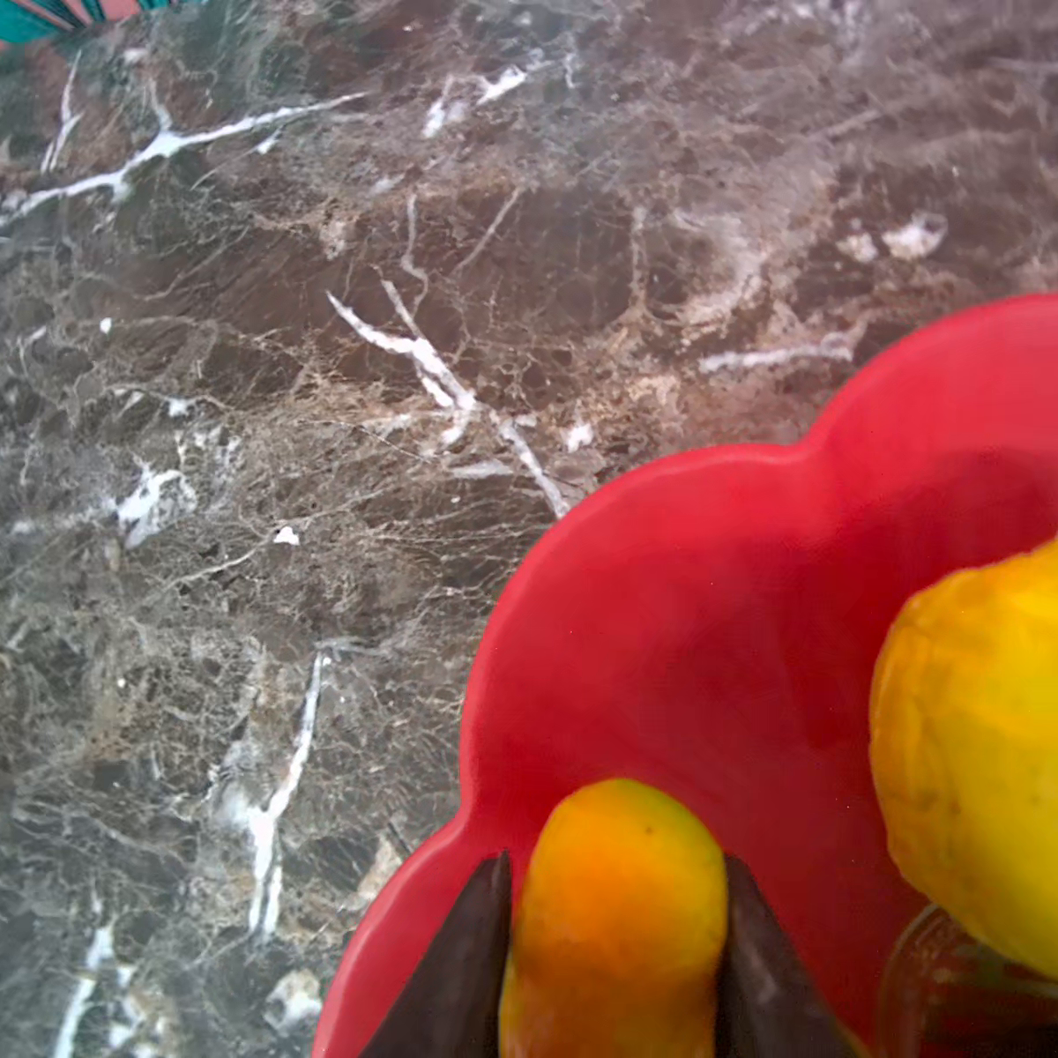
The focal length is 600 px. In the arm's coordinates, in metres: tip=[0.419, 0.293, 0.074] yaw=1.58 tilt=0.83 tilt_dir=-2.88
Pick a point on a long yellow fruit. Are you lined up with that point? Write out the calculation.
Long yellow fruit: at (619, 931)
Spot straight below the gripper: (598, 881)
Gap right in the image ≈ 0.008 m
Gap up in the image ≈ -0.001 m
Image right, in the arm's axes = (cos(yaw), sin(yaw)) = (cos(1.58), sin(1.58)) = (-0.009, 1.000)
Image up, in the arm's axes = (-sin(yaw), cos(yaw)) = (-1.000, -0.009)
Move = gap right × image right + gap up × image up = 0.008 × (-0.009, 1.000) + (-0.001) × (-1.000, -0.009) = (0.001, 0.008) m
New position = tip + move = (0.419, 0.293) + (0.001, 0.008) = (0.420, 0.301) m
Distance to move = √(0.001² + 0.008²) = 0.008 m
Lined up (within 0.02 m)? 0.008 < 0.02, so yes
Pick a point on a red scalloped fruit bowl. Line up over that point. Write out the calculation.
Red scalloped fruit bowl: at (689, 622)
Spot straight below the gripper: (598, 881)
Gap right in the image ≈ 0.013 m
Gap up in the image ≈ 0.043 m
Image right, in the arm's axes = (cos(yaw), sin(yaw)) = (cos(1.58), sin(1.58)) = (-0.009, 1.000)
Image up, in the arm's axes = (-sin(yaw), cos(yaw)) = (-1.000, -0.009)
Move = gap right × image right + gap up × image up = 0.013 × (-0.009, 1.000) + 0.043 × (-1.000, -0.009) = (-0.043, 0.013) m
New position = tip + move = (0.419, 0.293) + (-0.043, 0.013) = (0.376, 0.306) m
Distance to move = √((-0.043)² + 0.013²) = 0.045 m
Lined up already (within 0.02 m)? 0.045 ≥ 0.02, so no
